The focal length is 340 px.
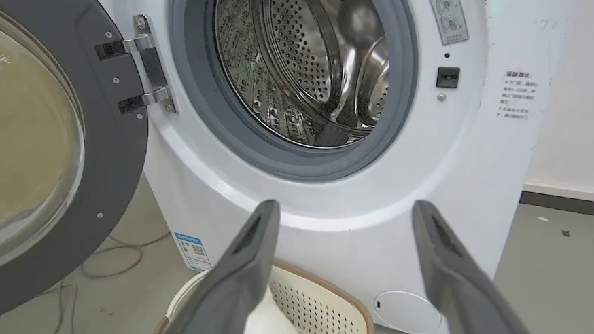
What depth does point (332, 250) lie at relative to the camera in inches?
20.67

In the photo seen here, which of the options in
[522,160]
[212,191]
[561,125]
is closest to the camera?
[522,160]

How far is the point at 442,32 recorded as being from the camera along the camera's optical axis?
0.33m

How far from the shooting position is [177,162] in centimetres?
59.2

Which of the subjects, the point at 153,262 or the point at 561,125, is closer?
the point at 561,125

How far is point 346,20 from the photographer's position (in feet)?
2.39

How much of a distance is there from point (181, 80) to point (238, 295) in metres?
0.49

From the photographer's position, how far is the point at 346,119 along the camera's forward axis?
2.754ft

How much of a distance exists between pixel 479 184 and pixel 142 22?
49.1 cm

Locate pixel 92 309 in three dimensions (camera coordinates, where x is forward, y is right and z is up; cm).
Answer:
(75.8, -45.0, -31.4)

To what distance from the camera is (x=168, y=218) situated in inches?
27.31

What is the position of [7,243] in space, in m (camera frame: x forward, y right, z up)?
(0.431, -0.352, -0.094)

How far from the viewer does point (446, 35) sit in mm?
324

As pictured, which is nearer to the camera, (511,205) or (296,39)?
(511,205)

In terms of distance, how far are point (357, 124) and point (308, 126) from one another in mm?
122

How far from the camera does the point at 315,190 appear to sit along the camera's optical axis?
50.4cm

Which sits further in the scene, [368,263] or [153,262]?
[153,262]

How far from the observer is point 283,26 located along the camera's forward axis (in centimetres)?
78.3

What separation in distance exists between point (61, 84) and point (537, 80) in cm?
52.4

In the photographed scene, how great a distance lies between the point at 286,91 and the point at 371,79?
205mm

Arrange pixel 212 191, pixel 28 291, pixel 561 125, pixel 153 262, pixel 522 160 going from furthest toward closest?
pixel 153 262, pixel 561 125, pixel 212 191, pixel 28 291, pixel 522 160

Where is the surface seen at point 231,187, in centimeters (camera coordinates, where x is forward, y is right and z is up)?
(58.5, -11.0, -3.6)

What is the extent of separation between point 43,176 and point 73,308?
18.79 inches
